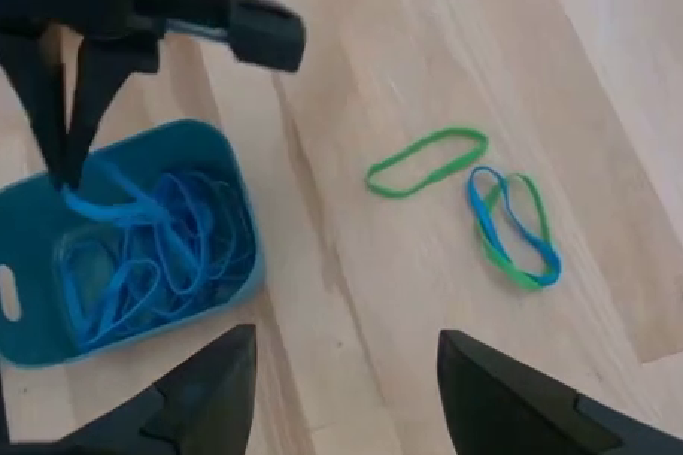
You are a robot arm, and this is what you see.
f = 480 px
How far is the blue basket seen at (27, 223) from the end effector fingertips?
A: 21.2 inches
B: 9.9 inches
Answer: B
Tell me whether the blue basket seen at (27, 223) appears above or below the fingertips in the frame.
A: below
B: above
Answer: B
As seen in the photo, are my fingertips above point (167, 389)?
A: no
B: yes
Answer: B
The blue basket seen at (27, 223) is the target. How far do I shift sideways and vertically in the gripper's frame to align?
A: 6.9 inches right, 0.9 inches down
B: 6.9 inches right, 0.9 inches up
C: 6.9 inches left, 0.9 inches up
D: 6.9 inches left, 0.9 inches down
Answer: D
